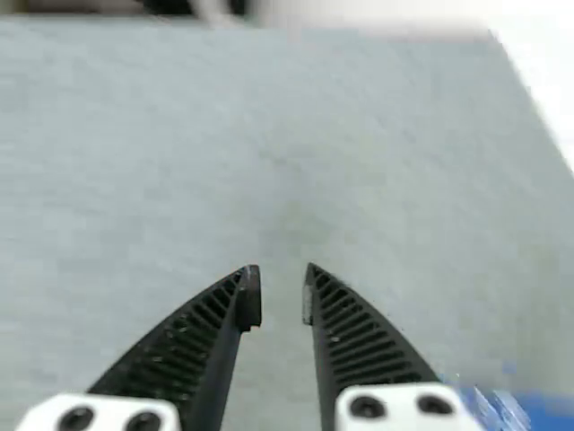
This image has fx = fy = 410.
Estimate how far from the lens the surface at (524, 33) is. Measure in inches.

20.8 in.

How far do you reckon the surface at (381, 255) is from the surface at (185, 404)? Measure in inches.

13.1 in.

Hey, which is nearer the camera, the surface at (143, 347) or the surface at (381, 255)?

The surface at (143, 347).

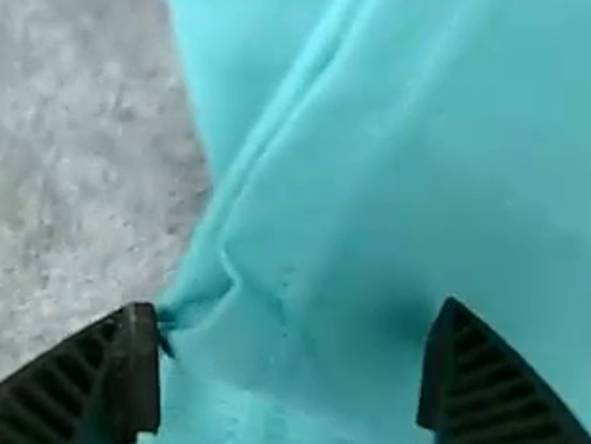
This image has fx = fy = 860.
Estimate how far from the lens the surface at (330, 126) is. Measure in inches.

4.8 in.

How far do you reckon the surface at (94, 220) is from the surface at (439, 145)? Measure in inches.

2.1 in.

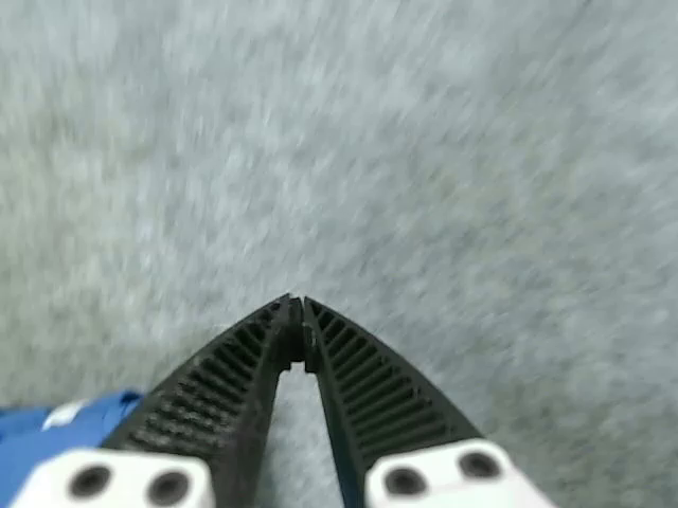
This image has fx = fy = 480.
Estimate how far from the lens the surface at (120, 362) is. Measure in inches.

6.3 in.

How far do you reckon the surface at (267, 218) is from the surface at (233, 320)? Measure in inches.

1.4 in.

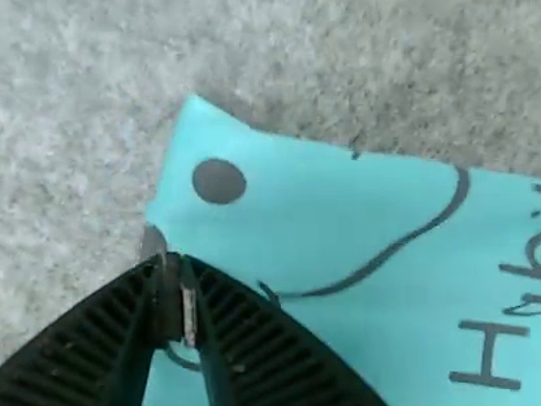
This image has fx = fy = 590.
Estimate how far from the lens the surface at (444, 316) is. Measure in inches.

5.5 in.

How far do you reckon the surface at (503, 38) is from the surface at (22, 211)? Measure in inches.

4.7 in.

